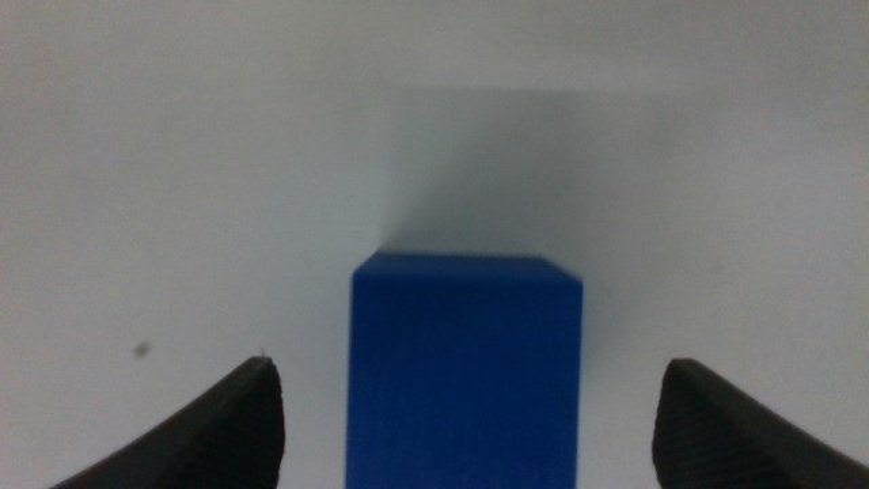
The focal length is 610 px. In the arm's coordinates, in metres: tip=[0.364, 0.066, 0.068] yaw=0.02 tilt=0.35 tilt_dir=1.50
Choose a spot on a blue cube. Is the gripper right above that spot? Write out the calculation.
Blue cube: pixel (466, 367)
Going straight down, the gripper lands at: (461, 405)
Offset right in the picture ~ 0.001 m
Offset up in the picture ~ 0.008 m
Picture right, in the arm's axes = (cos(yaw), sin(yaw)) = (cos(0.02), sin(0.02)) = (1.000, 0.020)
Picture up, in the arm's axes = (-sin(yaw), cos(yaw)) = (-0.020, 1.000)
Move = offset right * picture right + offset up * picture up = 0.001 * (1.000, 0.020) + 0.008 * (-0.020, 1.000) = (0.001, 0.008) m
New position = tip + move = (0.364, 0.066) + (0.001, 0.008) = (0.365, 0.074) m
Distance to move = sqrt(0.001**2 + 0.008**2) = 0.008 m
Lined up (within 0.02 m)? 0.008 < 0.02, so yes
